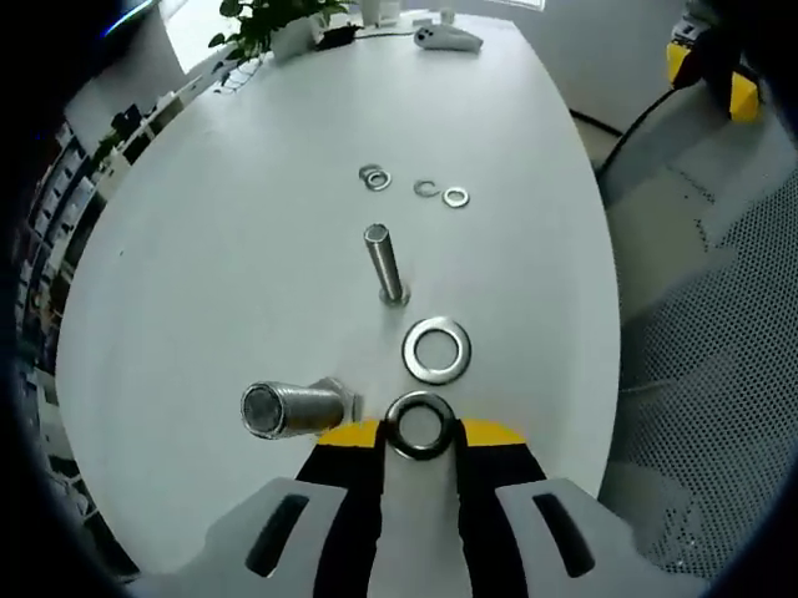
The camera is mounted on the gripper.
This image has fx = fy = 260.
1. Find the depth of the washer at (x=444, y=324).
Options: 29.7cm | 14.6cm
14.6cm
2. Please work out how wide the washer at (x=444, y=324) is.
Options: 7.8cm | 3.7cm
3.7cm
